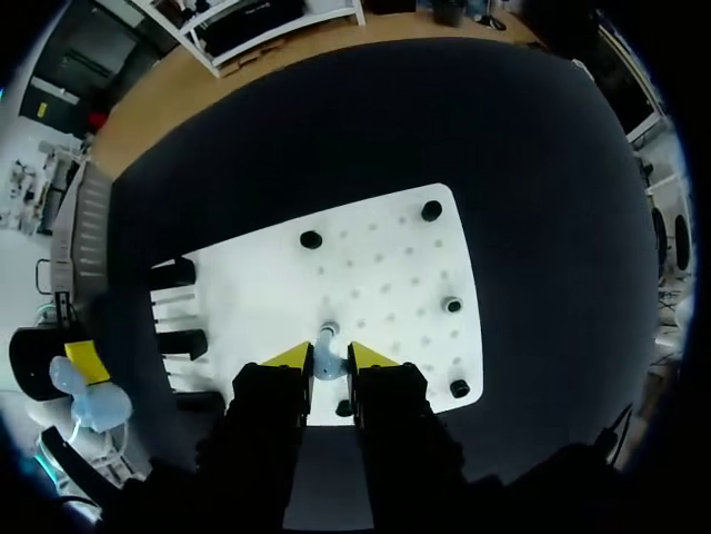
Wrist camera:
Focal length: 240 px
Could you check which is nearer to the camera, the board located at x=378, y=267 or the spot at pixel x=292, y=139?
the board located at x=378, y=267
Could you check which is nearer to the camera, the spot at pixel x=250, y=175 or the spot at pixel x=460, y=135?
the spot at pixel x=460, y=135
Could you check which is nearer to the camera, the spot at pixel x=427, y=314 or the spot at pixel x=249, y=357?
the spot at pixel x=427, y=314
What distance is there between the board located at x=378, y=267 and the spot at pixel x=321, y=383?
approx. 0.093m
depth from camera for the spot at pixel x=317, y=243
approx. 0.155m
